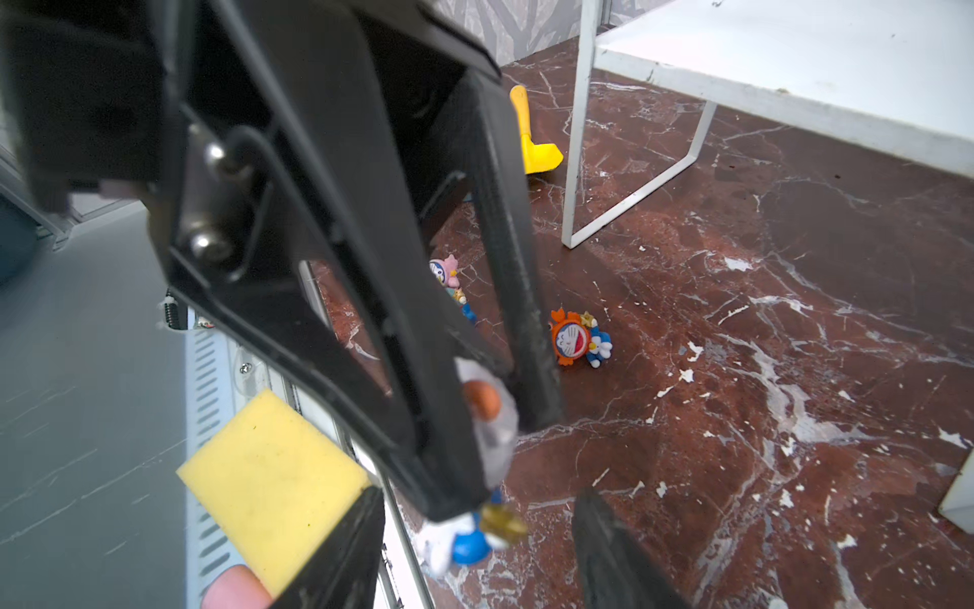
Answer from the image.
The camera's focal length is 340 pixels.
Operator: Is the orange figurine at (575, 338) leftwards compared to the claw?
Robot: no
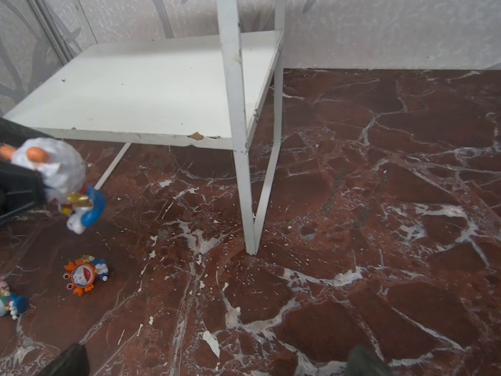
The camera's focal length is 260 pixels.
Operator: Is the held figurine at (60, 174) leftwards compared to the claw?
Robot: yes
